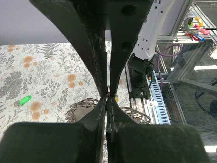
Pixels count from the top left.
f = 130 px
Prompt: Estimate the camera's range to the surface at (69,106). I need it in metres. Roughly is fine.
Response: 0.51 metres

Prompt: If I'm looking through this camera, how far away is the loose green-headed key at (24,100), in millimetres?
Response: 518 millimetres

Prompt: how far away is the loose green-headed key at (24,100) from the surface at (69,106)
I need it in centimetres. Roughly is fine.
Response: 19 centimetres

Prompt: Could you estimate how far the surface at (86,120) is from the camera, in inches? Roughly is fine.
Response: 3 inches

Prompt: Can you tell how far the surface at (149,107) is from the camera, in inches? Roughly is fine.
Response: 20 inches

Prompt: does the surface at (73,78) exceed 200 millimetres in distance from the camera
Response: yes

